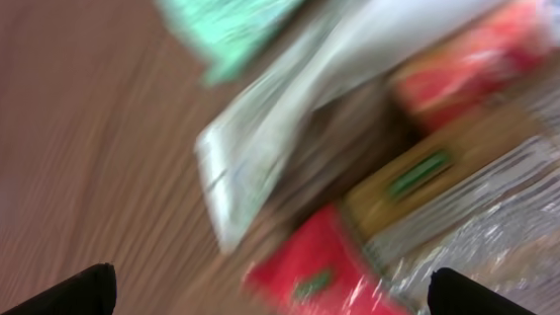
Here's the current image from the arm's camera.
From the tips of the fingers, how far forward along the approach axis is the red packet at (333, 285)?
roughly 4 centimeters
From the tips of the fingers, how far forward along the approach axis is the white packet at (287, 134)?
roughly 11 centimeters
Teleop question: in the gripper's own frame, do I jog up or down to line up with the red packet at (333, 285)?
down
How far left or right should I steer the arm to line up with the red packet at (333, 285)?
right 3 centimeters
